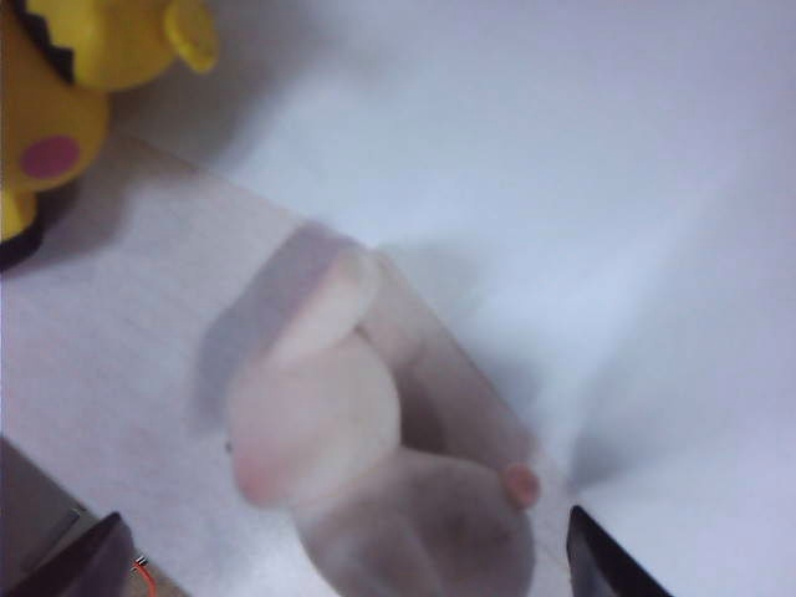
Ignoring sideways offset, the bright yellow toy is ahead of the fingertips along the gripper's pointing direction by 1.9 centimetres.
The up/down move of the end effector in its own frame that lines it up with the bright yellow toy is 7.0 centimetres up.
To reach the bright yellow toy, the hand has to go left.
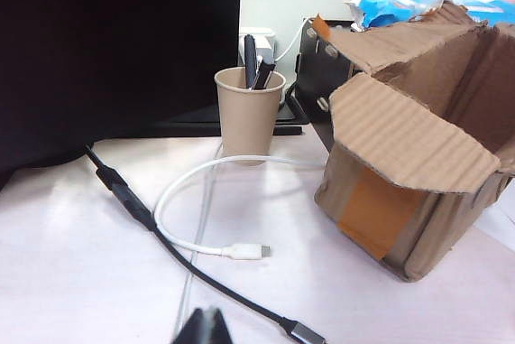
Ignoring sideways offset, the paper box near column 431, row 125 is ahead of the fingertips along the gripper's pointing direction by 15.5 centimetres.
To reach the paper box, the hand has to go right.
